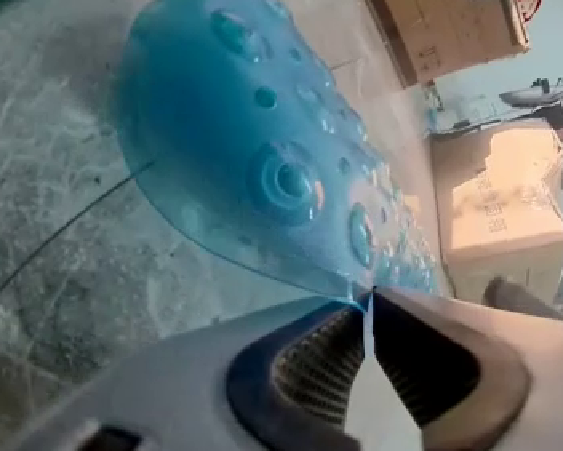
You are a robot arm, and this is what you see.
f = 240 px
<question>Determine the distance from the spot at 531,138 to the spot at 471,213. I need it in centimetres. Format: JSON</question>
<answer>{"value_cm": 53.8}</answer>
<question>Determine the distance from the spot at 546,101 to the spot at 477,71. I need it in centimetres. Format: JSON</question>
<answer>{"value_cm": 142.4}</answer>
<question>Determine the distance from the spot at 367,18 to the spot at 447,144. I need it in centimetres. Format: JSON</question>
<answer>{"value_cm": 77.9}</answer>
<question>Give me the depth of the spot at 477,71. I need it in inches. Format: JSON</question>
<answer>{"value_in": 62.4}</answer>
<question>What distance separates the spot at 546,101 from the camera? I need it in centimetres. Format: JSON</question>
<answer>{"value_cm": 66.7}</answer>
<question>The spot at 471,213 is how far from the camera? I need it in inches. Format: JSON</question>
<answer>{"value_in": 28.0}</answer>
